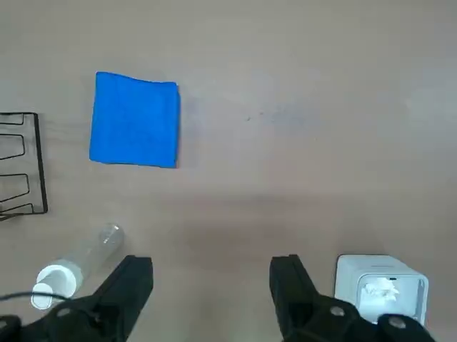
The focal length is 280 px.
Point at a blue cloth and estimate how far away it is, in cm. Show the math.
Location: (136, 117)
Edges: (93, 116), (177, 123)
Apparent size = sqrt((177 - 93)^2 + (123 - 116)^2) = 84 px
Actual size ≈ 18.1 cm
Depth = focal length * actual size / apparent size = 280 * 18.1 / 84 = 60.3 cm
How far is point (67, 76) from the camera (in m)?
0.605
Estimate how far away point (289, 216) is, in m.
0.657
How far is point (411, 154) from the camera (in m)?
0.649
